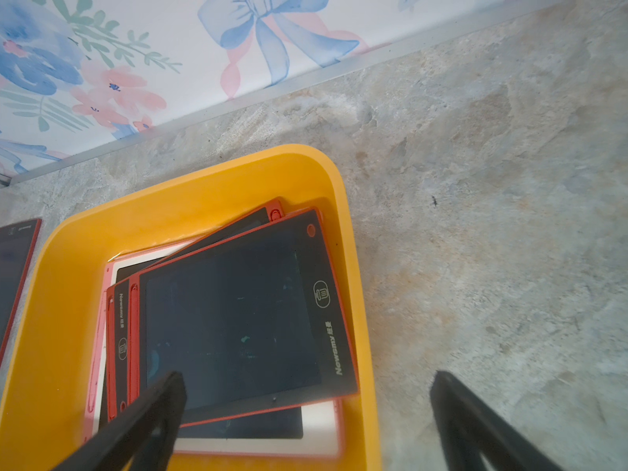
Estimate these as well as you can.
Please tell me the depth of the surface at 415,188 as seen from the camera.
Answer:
approximately 235 mm
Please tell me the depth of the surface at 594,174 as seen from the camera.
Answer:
approximately 194 mm
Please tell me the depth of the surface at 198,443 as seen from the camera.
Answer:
approximately 229 mm
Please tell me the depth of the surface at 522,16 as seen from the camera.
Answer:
approximately 246 mm
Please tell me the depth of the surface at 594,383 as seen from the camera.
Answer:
approximately 165 mm
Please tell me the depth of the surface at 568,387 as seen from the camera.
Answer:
approximately 169 mm
